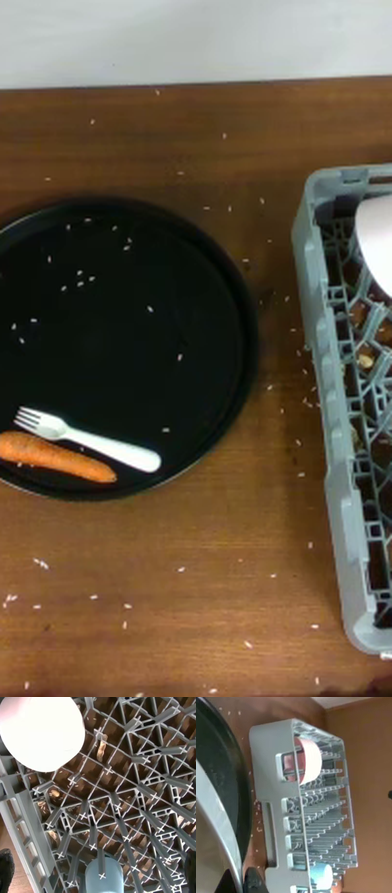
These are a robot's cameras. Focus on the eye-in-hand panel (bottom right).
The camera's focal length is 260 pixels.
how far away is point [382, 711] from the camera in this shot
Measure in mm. About 1118 millimetres from the camera.
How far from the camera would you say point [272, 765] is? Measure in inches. Around 22.3 inches.
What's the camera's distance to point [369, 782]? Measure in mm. 1150 millimetres or so.
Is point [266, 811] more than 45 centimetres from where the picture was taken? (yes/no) yes
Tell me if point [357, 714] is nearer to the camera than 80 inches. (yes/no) yes
